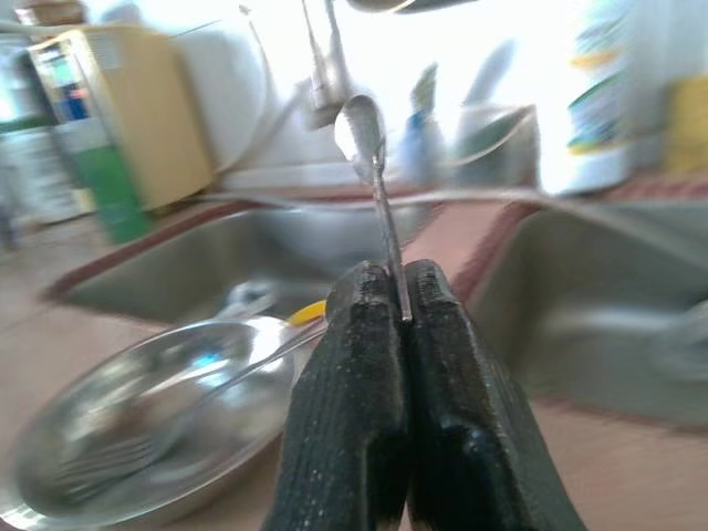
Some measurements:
Input: How far from the camera would you say the spot at <425, 242> is? Round it.
Output: 41 centimeters
Input: Distance of the spot at <439, 228> from camera < 98 centimeters? Return a boolean.
Output: true
Input: Looking at this photo, is the spot at <246, 62> or the spot at <246, 457> farther from where the picture was taken?
Output: the spot at <246, 62>
Input: how about the spot at <565, 34>, is it farther than 20 centimeters from the camera
Return a boolean.
Output: true
Input: What's the depth of the spot at <362, 340> in this frame? Round it.
Output: 7 centimeters
Input: Depth of the spot at <613, 501> from the viewer? Round it.
Output: 16 centimeters
Input: Give an estimate of the distance between the spot at <565, 34> and the spot at <613, 501>. Round it.
Output: 38 centimeters
